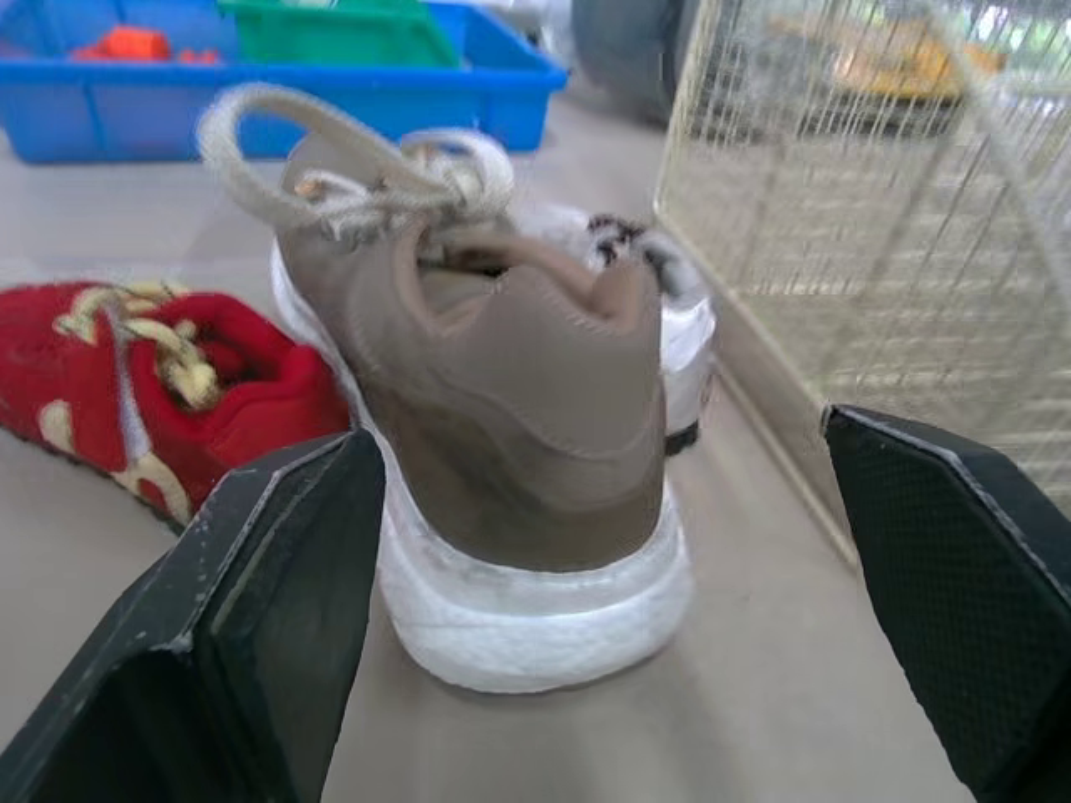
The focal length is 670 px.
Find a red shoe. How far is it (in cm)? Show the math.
Location: (164, 385)
Edge pixels: (111, 474), (210, 294)
Span in the image = √((210 − 111)² + (474 − 294)²) = 205 px
Actual span ≈ 5.7 cm
Depth = focal length × actual span / span in the image = 670 × 5.7 / 205 = 18.6 cm
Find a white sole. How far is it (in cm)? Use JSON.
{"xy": [492, 628], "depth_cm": 15.8}
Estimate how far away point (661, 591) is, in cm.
17.6
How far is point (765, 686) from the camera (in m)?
0.164
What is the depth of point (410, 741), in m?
0.145
